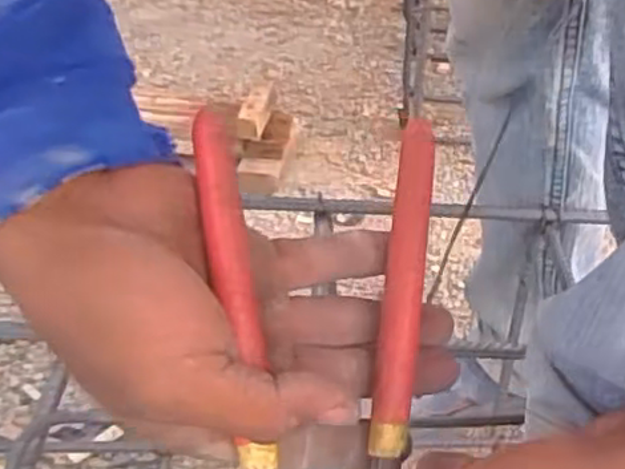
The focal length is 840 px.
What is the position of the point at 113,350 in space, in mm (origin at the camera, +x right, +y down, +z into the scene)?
(-54, 32, 239)

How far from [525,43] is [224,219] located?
35.9 cm

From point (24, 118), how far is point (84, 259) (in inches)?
1.71

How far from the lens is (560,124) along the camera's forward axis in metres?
0.591

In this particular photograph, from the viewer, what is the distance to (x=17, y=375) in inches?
36.27

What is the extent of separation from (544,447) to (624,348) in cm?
3.9

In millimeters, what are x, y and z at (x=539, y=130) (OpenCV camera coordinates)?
(165, -75, 601)

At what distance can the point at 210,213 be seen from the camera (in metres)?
0.280

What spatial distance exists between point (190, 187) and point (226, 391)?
7.3 cm

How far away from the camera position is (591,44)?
0.556 metres

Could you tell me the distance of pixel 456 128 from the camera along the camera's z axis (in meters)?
1.416

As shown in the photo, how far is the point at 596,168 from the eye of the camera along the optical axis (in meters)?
0.643

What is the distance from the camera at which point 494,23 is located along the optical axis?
574mm

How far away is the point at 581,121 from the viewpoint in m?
0.604

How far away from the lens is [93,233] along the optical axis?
251 mm

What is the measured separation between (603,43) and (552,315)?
1.122ft

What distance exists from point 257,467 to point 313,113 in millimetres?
1195

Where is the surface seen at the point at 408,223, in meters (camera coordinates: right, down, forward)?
(0.035, -0.004, 0.300)
